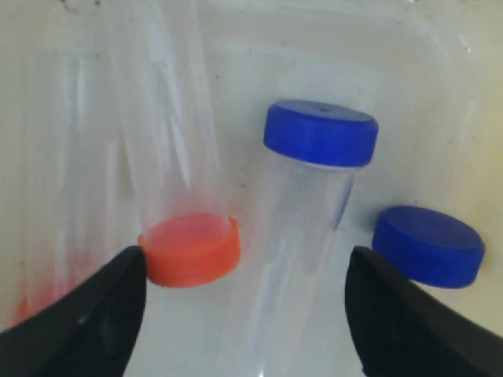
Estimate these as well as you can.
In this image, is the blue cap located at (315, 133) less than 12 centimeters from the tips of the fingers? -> Yep
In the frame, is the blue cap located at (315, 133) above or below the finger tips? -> Above
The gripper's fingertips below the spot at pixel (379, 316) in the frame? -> Nope
